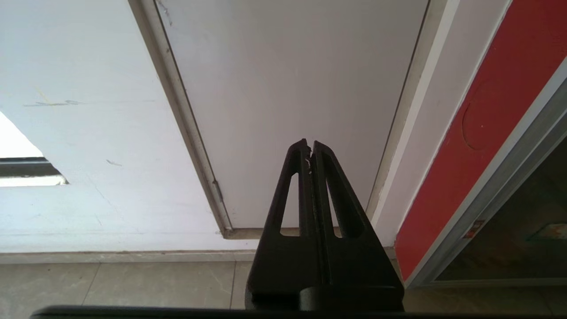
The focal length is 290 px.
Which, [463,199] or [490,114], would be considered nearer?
[490,114]

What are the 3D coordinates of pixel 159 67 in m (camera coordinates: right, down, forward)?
(-0.257, -0.192, 0.586)

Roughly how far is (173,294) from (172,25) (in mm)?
1018

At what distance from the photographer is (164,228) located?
1.049 metres

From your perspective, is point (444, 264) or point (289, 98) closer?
point (289, 98)

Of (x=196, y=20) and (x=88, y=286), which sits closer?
(x=196, y=20)

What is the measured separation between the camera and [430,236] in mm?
785

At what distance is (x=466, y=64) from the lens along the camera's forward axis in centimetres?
56.6

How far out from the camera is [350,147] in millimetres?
782

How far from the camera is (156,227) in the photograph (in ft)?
3.426

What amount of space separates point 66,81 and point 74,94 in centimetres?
3.2

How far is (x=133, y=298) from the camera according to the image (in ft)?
3.730

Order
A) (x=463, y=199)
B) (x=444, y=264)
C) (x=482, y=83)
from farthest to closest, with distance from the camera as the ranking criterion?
(x=444, y=264) → (x=463, y=199) → (x=482, y=83)

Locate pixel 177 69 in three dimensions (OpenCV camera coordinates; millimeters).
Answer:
(-229, -195, 611)

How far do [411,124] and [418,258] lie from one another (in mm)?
437

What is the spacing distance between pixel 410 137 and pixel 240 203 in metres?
0.571

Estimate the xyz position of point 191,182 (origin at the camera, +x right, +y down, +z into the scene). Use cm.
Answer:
(-27.5, 6.1, 84.5)

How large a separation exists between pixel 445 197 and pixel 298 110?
41.7cm

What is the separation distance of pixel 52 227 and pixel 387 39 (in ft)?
4.154

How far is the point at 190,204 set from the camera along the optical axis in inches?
36.68

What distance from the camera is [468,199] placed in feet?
1.997

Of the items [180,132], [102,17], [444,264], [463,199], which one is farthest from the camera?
[444,264]

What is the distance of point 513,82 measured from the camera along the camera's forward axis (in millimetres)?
480
